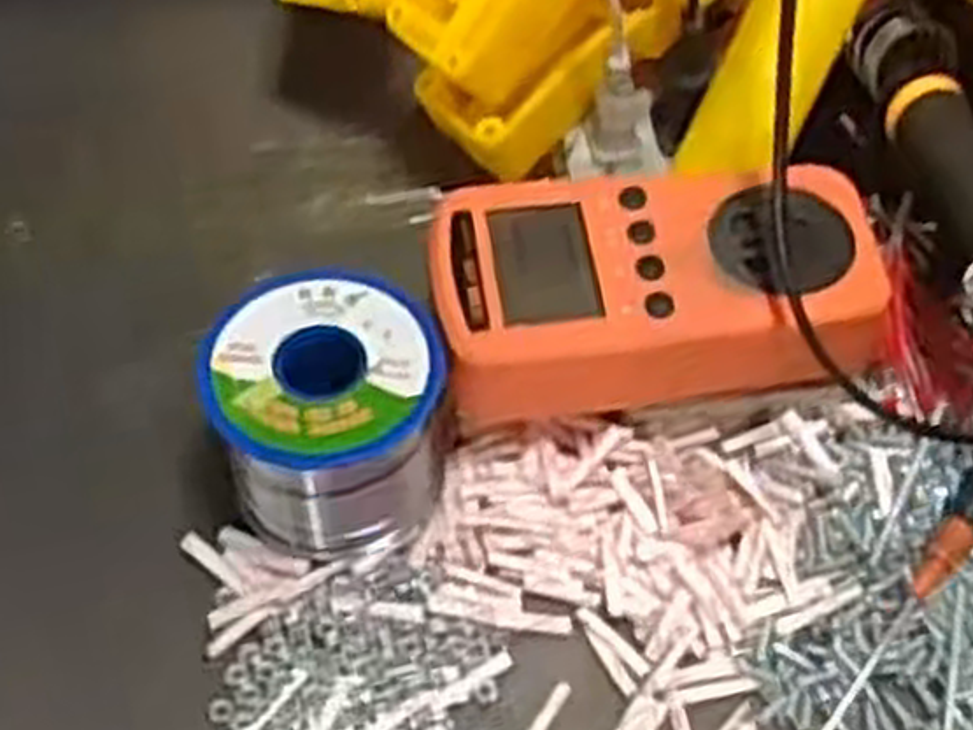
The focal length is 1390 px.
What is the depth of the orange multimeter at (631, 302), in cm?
41.2
